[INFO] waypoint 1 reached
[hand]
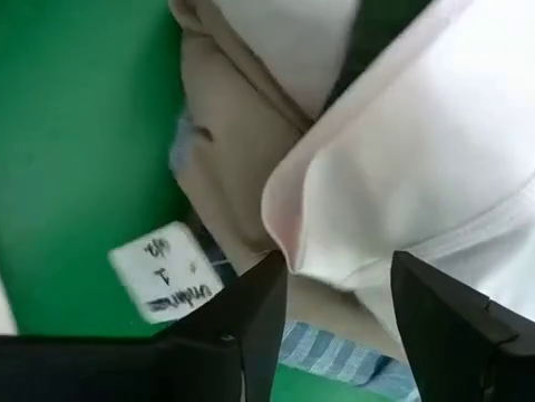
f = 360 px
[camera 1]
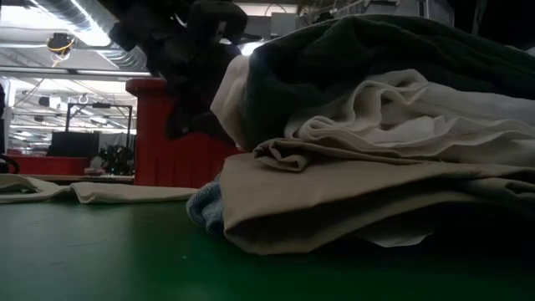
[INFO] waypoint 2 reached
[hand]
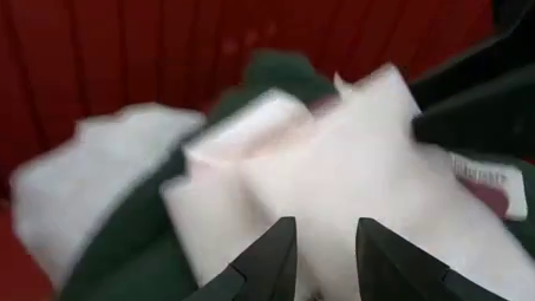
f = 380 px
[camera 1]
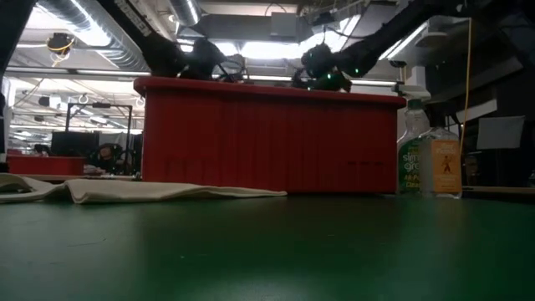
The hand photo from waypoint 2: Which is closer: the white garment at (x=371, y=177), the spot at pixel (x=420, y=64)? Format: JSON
{"result": "white garment at (x=371, y=177)"}

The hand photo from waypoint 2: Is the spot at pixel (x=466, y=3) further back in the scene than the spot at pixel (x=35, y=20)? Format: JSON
{"result": true}

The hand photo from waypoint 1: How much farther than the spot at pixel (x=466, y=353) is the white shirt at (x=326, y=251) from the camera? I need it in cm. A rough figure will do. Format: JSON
{"result_cm": 5}

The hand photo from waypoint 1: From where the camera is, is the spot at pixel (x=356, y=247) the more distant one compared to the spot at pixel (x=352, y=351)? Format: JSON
{"result": false}

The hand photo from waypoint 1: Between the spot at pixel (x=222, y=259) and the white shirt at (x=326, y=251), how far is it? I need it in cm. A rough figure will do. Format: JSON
{"result_cm": 4}

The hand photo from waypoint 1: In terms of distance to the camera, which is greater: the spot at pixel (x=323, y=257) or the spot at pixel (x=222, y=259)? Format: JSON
{"result": "spot at pixel (x=222, y=259)"}

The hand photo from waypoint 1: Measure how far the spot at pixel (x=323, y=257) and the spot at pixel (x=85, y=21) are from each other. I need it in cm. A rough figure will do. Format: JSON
{"result_cm": 14}

